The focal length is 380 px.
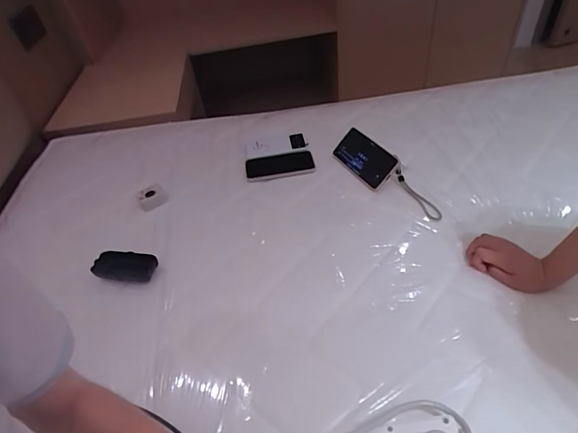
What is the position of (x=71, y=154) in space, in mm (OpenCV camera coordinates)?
(-636, -180, 1106)

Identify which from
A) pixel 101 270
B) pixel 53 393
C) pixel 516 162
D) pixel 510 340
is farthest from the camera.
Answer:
pixel 516 162

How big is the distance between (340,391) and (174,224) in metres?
0.47

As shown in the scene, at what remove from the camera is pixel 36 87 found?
1263 millimetres

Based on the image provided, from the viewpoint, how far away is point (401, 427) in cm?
43.9

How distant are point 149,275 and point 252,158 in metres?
0.40

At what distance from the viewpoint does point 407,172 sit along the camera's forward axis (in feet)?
2.72

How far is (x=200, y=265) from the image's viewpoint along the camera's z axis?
2.244ft

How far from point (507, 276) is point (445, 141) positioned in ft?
1.29

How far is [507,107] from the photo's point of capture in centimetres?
96.6

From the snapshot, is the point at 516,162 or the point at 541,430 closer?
the point at 541,430

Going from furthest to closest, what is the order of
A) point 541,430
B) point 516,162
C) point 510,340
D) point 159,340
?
point 516,162
point 159,340
point 510,340
point 541,430

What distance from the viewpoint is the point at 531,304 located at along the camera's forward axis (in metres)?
0.57

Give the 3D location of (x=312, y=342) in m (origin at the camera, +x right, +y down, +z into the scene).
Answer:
(0.035, 0.188, 0.564)

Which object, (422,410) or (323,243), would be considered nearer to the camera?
(422,410)

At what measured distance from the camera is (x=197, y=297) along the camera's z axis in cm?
62.1

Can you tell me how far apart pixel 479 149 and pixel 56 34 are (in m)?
1.43

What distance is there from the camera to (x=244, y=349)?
0.56 metres

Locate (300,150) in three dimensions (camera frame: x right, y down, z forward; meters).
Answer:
(0.028, -0.165, 0.944)

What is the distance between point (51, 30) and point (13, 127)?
1.576 ft

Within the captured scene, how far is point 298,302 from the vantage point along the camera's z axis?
0.61 m

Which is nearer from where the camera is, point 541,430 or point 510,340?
point 541,430

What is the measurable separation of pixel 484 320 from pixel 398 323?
123 millimetres
